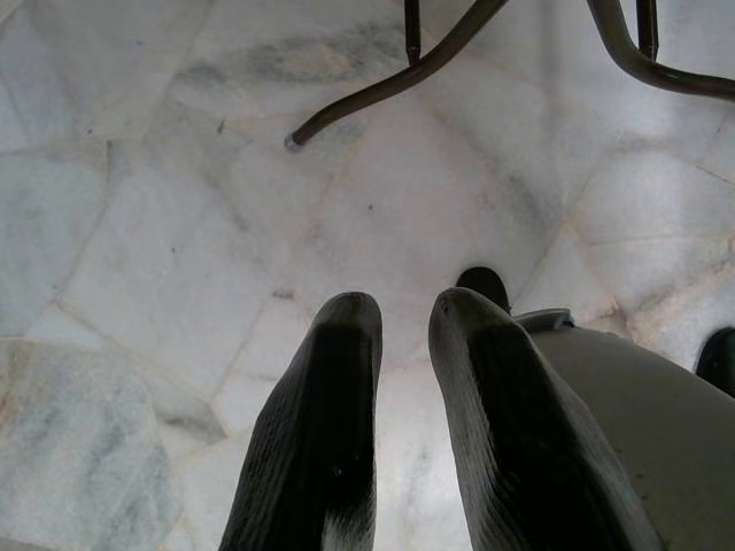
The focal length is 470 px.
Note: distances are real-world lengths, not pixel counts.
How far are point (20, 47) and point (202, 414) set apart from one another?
75.9 centimetres

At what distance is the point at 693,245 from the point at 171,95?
2.675 feet

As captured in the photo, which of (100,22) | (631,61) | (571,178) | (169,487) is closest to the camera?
(631,61)

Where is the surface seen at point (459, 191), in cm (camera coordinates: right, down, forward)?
(12.4, -12.1, 66.5)

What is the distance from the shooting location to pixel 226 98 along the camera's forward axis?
0.74m

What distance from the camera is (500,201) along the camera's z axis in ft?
2.15

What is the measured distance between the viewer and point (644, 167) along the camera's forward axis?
2.050ft

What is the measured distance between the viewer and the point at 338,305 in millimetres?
88

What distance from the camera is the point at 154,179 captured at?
0.76 meters

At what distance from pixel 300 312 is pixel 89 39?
0.64 metres

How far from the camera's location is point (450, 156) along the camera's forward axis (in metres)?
0.67

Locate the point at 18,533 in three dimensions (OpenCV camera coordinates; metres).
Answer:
(-0.593, 0.431, 0.782)

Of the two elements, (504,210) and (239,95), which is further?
(239,95)

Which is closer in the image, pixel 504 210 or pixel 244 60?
pixel 504 210

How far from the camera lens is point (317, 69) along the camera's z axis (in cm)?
71.2

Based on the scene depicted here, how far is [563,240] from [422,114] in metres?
0.27

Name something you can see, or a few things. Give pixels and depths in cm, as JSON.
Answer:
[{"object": "smooth grey marble floor", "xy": [172, 206], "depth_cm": 75.1}]

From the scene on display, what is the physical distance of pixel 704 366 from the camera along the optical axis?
602mm
